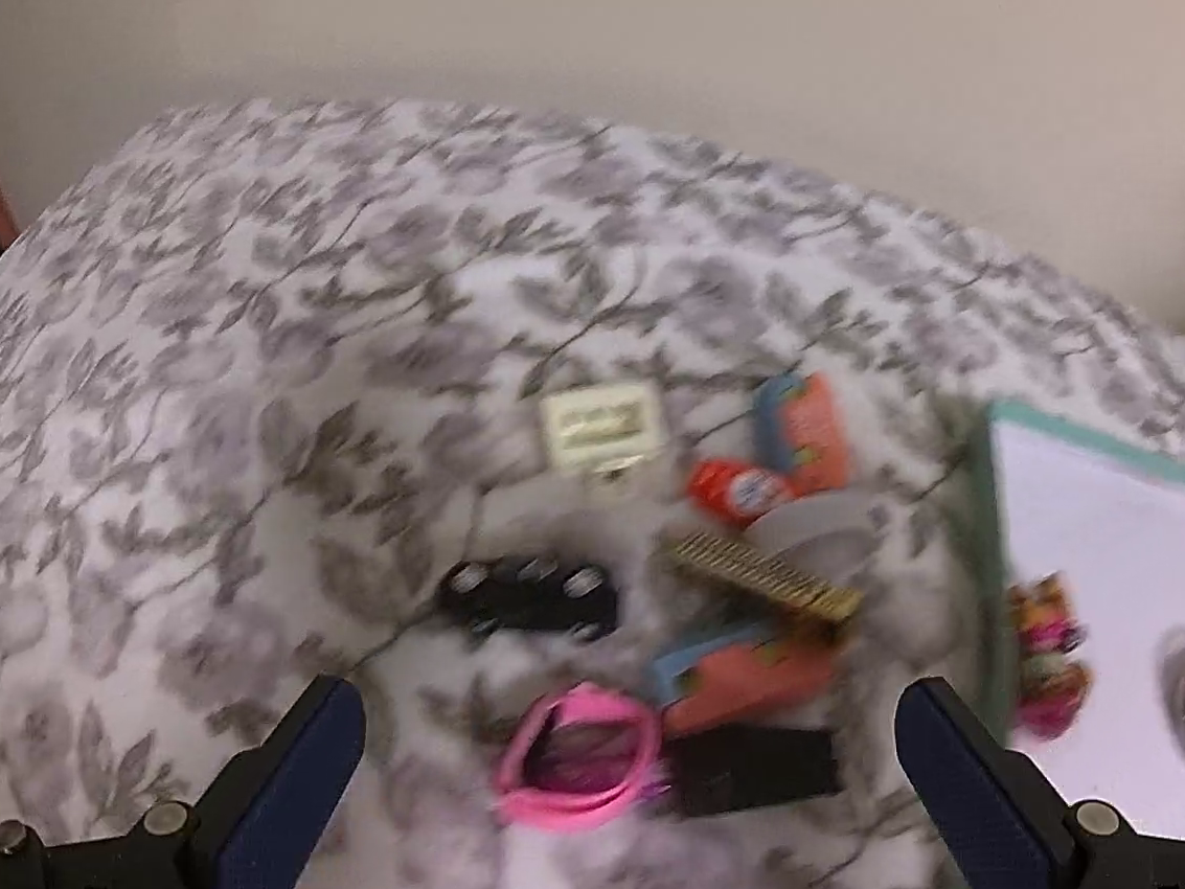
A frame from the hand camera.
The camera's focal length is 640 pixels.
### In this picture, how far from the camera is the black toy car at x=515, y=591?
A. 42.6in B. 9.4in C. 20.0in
B.

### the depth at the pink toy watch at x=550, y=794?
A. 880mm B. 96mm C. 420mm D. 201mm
D.

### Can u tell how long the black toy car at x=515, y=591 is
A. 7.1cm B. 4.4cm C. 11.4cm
A.

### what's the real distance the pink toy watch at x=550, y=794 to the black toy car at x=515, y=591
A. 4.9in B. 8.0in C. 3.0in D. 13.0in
C.

